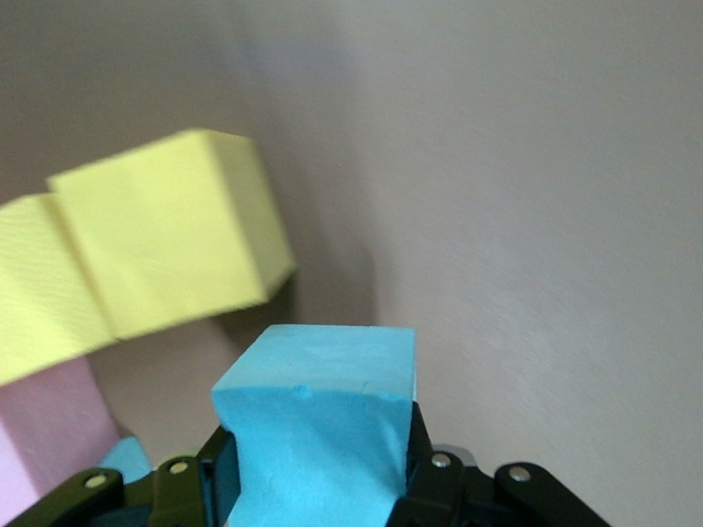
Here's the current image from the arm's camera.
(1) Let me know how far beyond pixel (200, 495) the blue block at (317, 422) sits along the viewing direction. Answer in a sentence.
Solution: My estimate is 23 millimetres.
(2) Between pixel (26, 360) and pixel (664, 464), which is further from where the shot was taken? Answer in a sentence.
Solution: Pixel (664, 464) is further.
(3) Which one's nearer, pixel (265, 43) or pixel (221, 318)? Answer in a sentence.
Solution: That would be pixel (265, 43).
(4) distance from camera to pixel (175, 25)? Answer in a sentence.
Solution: I'd estimate 191 millimetres.
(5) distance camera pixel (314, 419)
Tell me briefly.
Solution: Roughly 118 millimetres from the viewpoint.
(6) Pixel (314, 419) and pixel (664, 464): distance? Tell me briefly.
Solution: Best guess: 213 millimetres.
